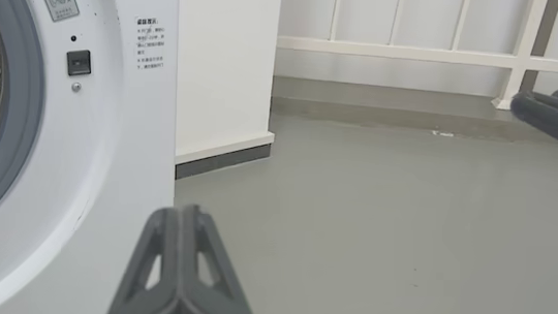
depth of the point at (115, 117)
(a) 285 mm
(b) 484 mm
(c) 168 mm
b
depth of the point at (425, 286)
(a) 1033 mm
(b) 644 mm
a
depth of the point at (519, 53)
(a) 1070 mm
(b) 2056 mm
b
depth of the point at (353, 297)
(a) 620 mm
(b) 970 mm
b
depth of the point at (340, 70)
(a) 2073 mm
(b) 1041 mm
a
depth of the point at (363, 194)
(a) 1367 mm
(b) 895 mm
a
